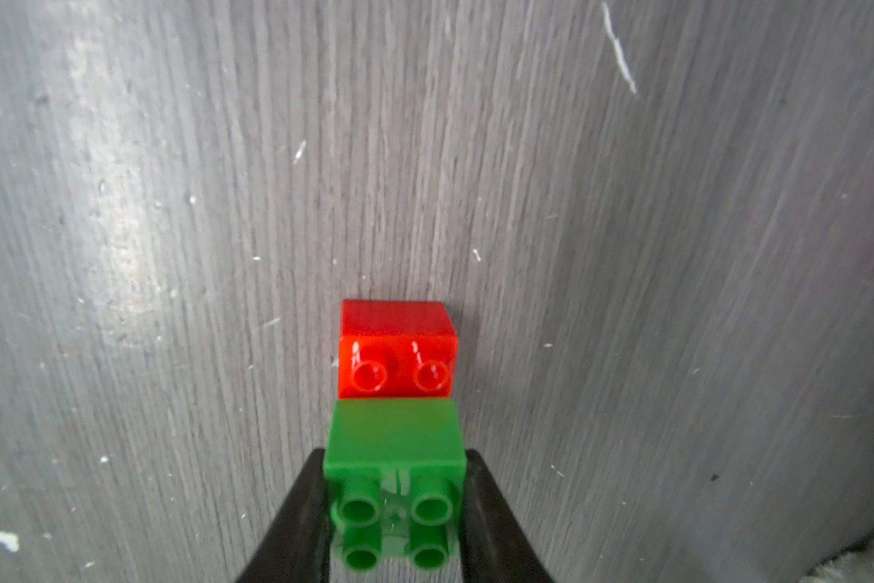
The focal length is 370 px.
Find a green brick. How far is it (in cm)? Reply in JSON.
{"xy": [396, 458], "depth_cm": 7.8}
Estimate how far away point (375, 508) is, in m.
0.076
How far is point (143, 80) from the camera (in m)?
0.085
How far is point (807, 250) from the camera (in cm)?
12.5
